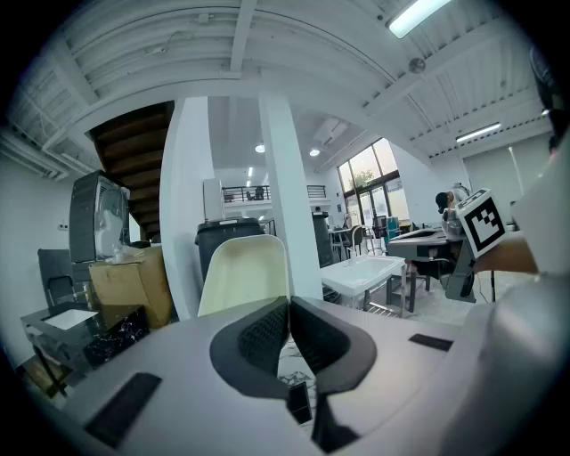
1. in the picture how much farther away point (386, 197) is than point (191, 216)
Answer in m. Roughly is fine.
3.6
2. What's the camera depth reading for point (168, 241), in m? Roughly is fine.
0.8
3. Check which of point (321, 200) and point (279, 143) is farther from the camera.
point (321, 200)
